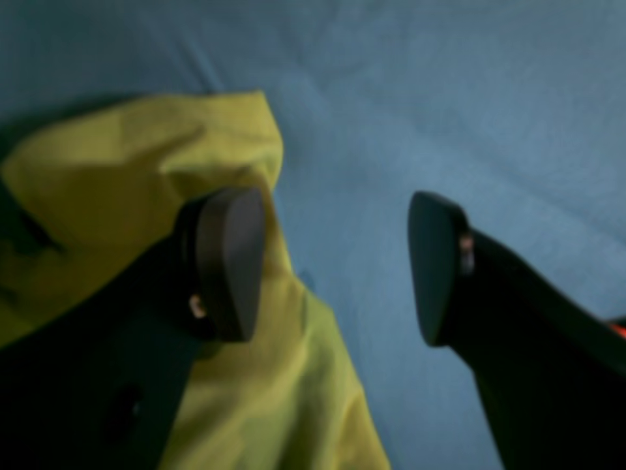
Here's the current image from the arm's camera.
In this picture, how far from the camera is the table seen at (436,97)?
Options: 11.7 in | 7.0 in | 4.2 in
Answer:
7.0 in
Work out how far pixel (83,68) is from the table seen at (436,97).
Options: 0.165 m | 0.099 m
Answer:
0.165 m
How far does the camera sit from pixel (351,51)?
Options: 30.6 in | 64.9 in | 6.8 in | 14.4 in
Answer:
6.8 in
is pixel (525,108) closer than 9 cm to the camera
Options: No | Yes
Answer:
No
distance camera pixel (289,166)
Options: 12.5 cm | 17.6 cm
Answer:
17.6 cm
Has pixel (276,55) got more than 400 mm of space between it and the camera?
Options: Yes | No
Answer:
No
